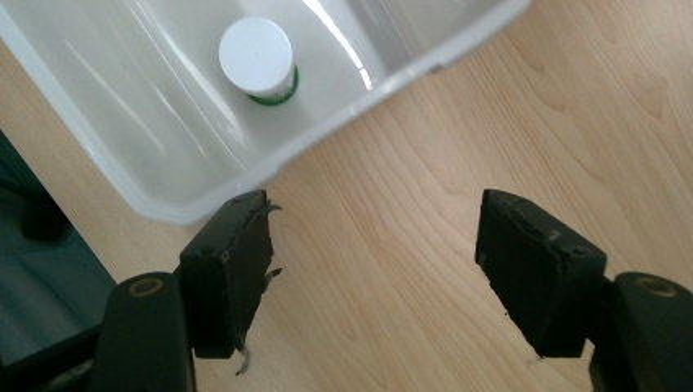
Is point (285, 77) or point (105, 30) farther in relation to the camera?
point (105, 30)

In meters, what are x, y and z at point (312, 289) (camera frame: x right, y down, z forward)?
(-0.024, 0.070, 0.264)

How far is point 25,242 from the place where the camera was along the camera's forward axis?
369 millimetres

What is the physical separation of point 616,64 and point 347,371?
0.996 ft

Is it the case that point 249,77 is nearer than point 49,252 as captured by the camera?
Yes

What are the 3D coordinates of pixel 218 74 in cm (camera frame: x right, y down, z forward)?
(-8.7, -8.3, 24.2)

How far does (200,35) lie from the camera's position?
0.782 ft

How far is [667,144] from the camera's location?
10.46 inches

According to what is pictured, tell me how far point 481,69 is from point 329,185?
5.37 inches

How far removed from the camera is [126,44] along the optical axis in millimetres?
236

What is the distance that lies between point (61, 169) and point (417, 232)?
0.256m

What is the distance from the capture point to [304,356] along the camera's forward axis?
10.60 inches

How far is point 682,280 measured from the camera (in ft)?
0.913

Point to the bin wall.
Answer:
(342,123)

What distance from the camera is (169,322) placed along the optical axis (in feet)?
0.190

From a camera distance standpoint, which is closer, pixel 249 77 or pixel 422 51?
pixel 249 77

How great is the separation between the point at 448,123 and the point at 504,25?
0.078 metres

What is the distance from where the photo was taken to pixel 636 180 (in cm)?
26.7
